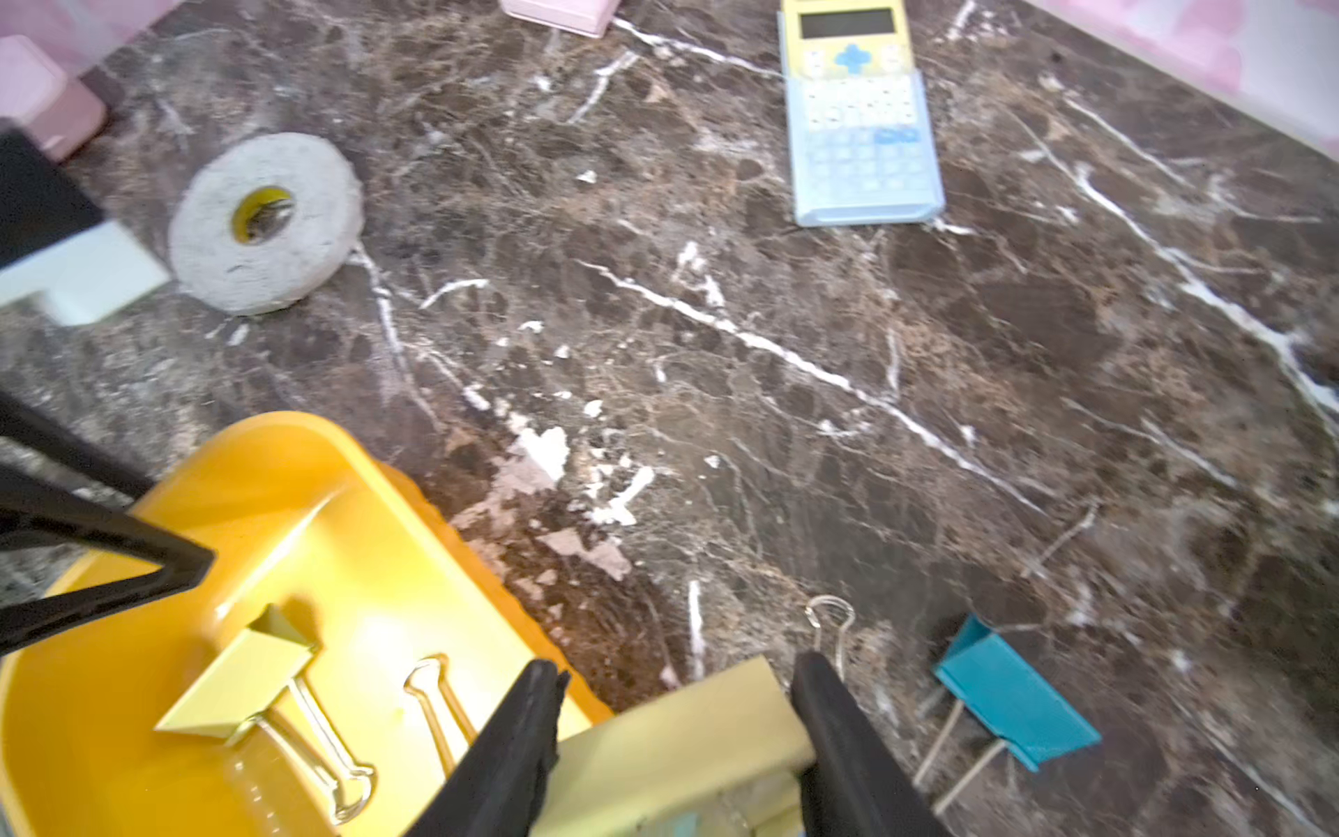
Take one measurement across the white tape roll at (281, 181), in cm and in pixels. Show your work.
Physical size ~ 12.2 cm
Edge pixels: (181, 280), (351, 165)
Size in the image = sqrt((351 - 181)**2 + (280 - 165)**2) = 205 px
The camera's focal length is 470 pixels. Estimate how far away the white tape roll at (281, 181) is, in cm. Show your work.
Depth = focal length * physical size / size in the image = 470 * 12.2 / 205 = 28.0 cm
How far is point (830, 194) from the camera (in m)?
0.268
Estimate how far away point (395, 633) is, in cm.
23.3
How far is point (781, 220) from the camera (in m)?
0.284
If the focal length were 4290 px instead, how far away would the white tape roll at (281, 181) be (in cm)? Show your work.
Depth = focal length * physical size / size in the image = 4290 * 12.2 / 205 = 255.3 cm
